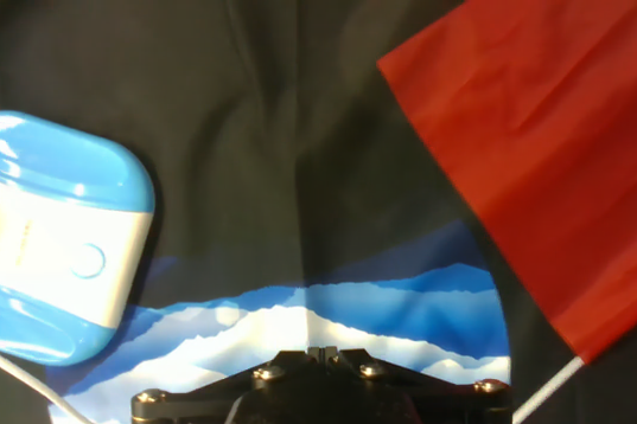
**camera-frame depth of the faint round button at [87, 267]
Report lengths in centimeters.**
38.3 centimeters

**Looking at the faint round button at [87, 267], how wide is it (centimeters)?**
2.2 centimeters

